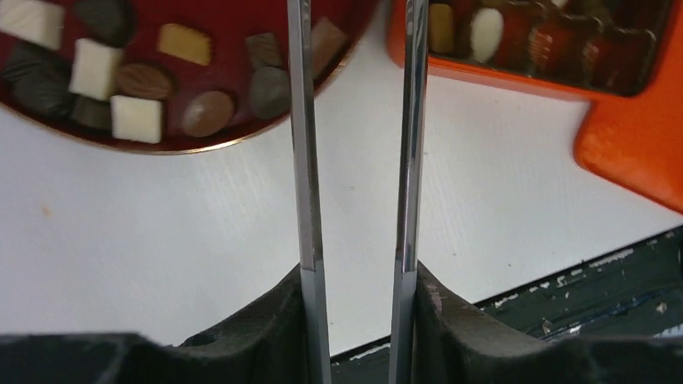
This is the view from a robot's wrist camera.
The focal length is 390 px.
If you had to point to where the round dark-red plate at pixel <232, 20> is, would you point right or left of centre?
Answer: Left
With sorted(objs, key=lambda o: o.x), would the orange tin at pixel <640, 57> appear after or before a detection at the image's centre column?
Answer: After
